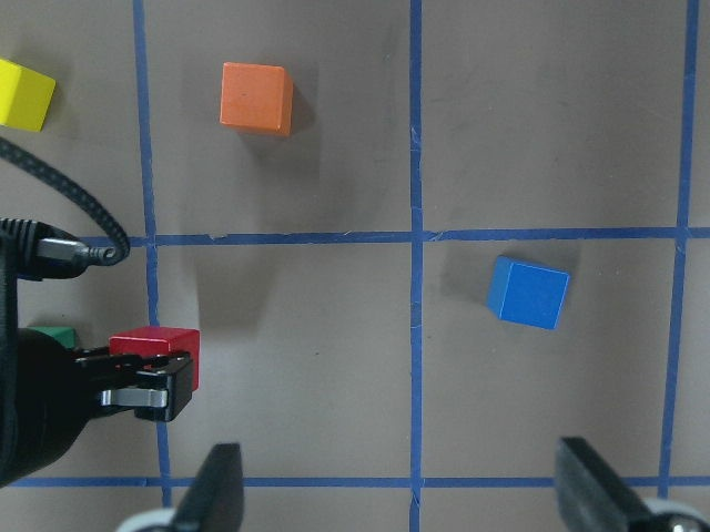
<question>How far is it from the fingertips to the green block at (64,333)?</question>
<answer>Distance is 426 mm.</answer>
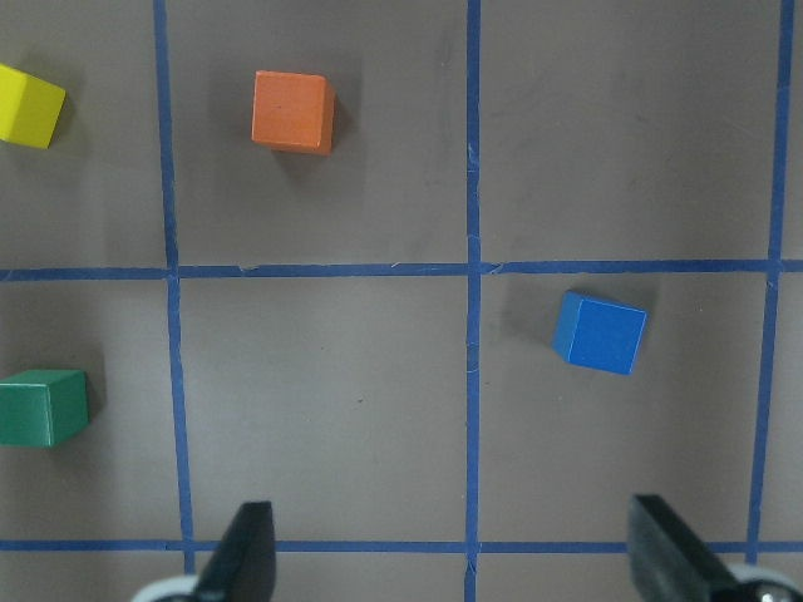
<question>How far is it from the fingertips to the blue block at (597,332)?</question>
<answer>Distance is 293 mm.</answer>
